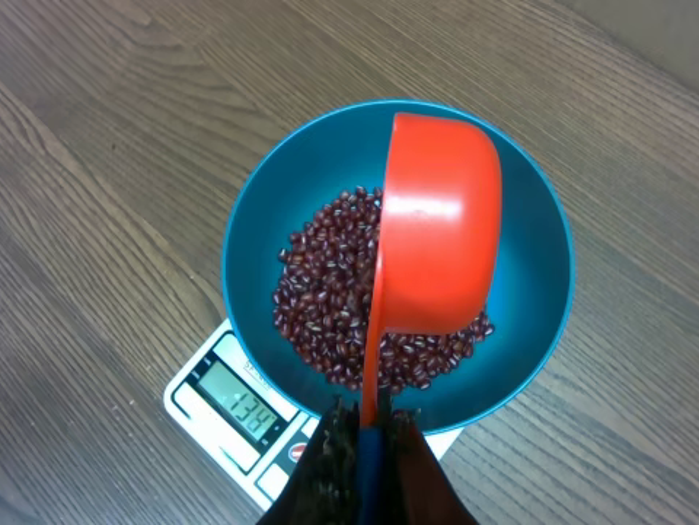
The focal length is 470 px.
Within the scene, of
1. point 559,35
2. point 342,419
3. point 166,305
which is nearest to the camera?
point 342,419

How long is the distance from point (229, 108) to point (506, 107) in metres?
0.217

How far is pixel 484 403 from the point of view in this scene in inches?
8.18

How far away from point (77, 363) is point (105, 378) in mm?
22

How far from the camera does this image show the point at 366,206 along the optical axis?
28.8cm

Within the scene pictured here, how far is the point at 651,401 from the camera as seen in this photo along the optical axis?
289 mm

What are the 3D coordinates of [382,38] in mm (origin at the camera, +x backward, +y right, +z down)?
(-390, 28, -186)

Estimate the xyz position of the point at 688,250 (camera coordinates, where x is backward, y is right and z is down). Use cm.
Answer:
(-31.7, 24.1, -0.9)

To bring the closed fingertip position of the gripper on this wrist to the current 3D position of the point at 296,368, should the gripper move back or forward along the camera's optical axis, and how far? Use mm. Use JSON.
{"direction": "forward", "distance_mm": 144}

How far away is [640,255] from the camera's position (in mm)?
319

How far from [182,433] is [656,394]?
0.302m

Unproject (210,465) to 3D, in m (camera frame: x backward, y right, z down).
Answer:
(-0.296, -0.085, 0.125)

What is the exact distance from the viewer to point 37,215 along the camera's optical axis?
0.357 metres

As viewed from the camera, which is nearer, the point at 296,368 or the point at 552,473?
the point at 296,368

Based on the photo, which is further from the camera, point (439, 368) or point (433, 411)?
point (439, 368)

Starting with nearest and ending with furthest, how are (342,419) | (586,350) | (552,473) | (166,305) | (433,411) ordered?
(342,419), (433,411), (552,473), (586,350), (166,305)

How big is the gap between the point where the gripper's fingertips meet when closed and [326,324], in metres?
0.163

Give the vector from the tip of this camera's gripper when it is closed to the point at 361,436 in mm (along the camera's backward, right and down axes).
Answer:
(17, -4, -6)

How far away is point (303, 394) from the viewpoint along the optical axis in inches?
8.48

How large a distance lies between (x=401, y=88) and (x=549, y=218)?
0.641 ft

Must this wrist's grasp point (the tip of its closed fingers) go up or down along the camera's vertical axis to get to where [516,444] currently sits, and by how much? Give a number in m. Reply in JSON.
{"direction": "down", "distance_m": 0.079}

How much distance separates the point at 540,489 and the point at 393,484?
0.266 m

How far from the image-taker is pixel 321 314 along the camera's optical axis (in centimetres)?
25.9

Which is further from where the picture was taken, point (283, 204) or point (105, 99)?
point (105, 99)

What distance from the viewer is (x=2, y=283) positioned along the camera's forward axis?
0.342m

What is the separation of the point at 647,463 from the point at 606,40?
12.87 inches

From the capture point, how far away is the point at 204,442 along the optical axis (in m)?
0.287
